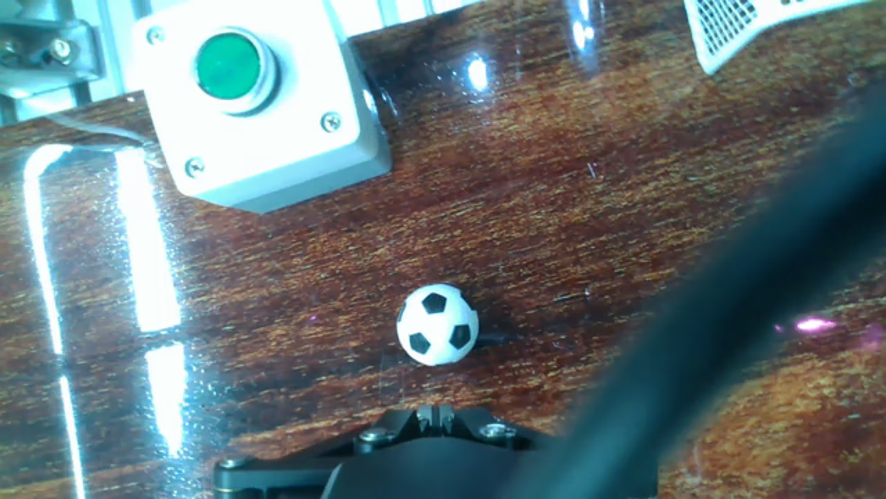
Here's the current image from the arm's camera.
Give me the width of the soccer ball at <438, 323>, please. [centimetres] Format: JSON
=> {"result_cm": 3.3}
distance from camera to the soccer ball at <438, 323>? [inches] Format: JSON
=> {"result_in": 10.2}
